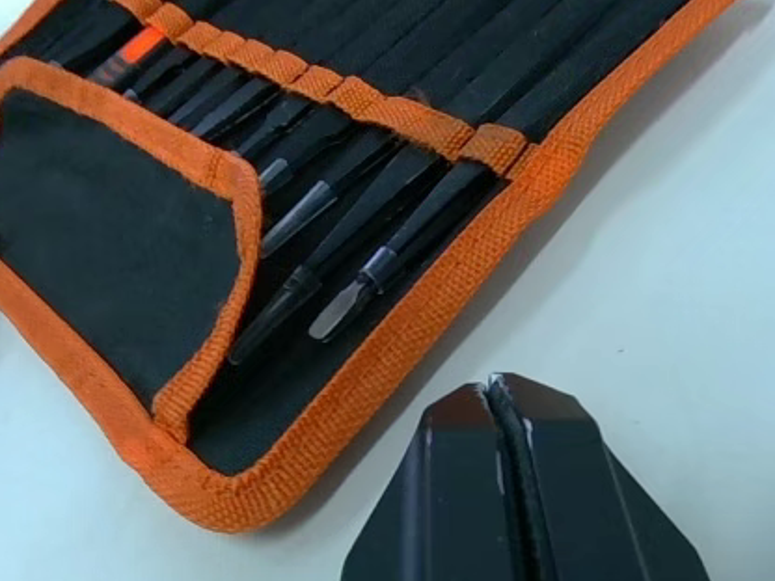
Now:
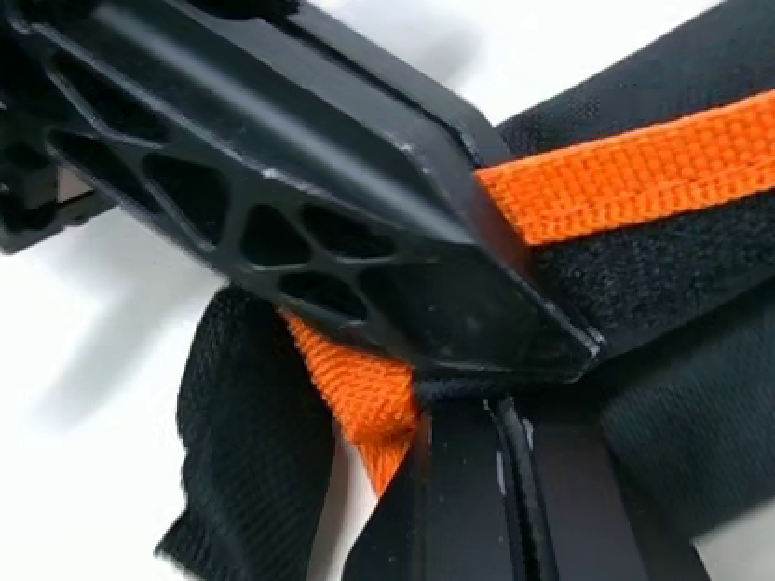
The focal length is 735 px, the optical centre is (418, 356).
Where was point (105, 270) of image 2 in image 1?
out of view
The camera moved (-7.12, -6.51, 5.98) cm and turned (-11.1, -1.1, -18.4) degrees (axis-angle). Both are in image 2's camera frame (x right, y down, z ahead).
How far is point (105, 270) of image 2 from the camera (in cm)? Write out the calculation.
In image 1: out of view, so can't triangulate
Estimated depth ≈ 14.0 cm
